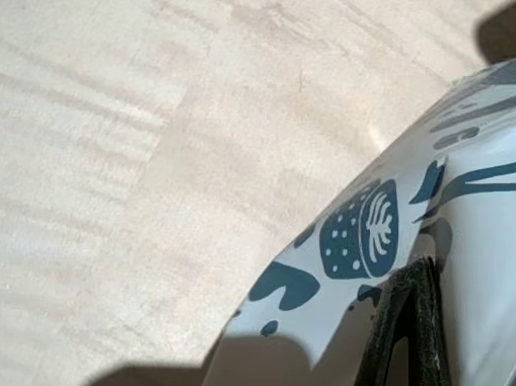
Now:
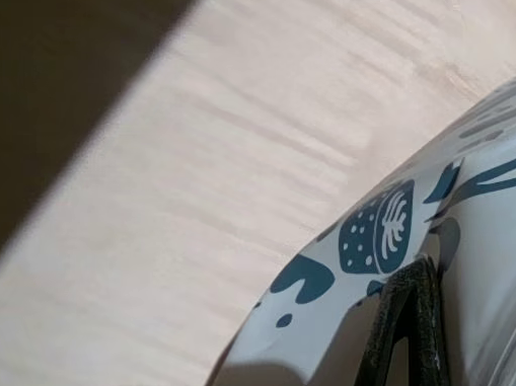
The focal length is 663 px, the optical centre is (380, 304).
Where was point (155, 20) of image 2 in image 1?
out of view
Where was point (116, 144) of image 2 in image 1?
out of view
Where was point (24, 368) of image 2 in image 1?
out of view
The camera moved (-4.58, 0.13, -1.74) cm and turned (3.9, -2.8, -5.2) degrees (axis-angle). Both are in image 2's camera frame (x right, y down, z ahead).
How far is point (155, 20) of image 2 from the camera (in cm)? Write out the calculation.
Same point in image 1: out of view, so can't triangulate
Estimated depth ≈ 23.3 cm
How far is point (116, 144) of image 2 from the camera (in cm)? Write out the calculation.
Same point in image 1: out of view, so can't triangulate
Estimated depth ≈ 22.1 cm
